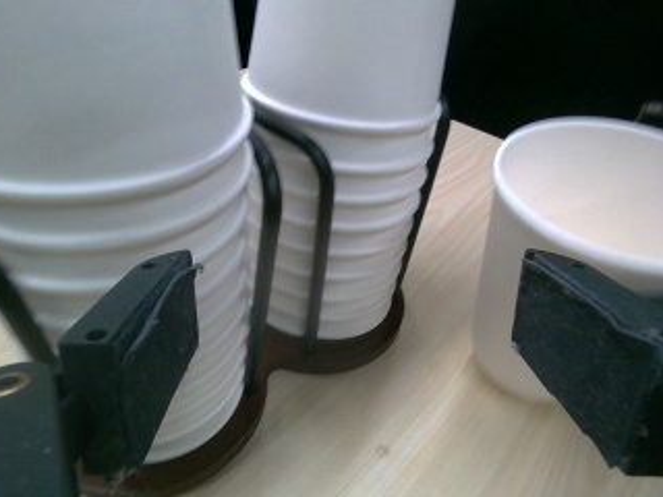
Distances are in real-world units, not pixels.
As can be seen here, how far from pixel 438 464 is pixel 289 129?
0.162 m

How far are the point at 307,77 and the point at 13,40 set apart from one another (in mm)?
98

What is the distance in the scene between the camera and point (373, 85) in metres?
0.161

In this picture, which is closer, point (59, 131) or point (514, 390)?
point (59, 131)

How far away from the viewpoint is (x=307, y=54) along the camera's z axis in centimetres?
15.9

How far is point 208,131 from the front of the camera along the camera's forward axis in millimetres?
113

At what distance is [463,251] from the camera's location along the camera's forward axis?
1.102 ft

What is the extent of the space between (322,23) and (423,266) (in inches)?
7.82

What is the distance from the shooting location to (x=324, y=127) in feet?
0.541

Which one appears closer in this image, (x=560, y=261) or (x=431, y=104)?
(x=560, y=261)

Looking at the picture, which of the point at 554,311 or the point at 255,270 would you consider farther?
the point at 255,270

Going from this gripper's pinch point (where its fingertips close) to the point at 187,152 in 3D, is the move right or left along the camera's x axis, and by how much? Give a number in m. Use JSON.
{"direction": "left", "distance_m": 0.040}

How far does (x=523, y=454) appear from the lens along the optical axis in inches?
8.53

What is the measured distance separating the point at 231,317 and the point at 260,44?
0.105 metres

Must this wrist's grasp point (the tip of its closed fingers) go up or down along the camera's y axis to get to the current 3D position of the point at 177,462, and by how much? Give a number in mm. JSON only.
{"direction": "down", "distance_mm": 81}

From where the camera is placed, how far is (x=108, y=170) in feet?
0.324

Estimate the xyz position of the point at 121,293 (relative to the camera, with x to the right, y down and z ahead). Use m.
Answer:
(-0.037, 0.008, 0.077)

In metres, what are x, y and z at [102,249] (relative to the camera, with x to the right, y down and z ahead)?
(-0.056, 0.000, 0.108)

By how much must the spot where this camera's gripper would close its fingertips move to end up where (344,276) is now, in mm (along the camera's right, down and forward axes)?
(2, 5, 93)

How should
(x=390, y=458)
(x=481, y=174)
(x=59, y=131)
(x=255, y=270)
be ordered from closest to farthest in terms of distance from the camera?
(x=59, y=131)
(x=255, y=270)
(x=390, y=458)
(x=481, y=174)

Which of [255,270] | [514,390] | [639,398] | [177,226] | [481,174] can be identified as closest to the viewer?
[639,398]

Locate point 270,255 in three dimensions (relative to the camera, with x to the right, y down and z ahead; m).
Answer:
(-0.022, 0.003, 0.163)

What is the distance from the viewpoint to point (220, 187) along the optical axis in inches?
4.87

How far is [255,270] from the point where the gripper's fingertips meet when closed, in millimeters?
69

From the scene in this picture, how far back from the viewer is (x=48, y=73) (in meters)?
0.086

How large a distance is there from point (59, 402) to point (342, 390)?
0.608 feet

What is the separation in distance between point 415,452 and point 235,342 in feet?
0.337
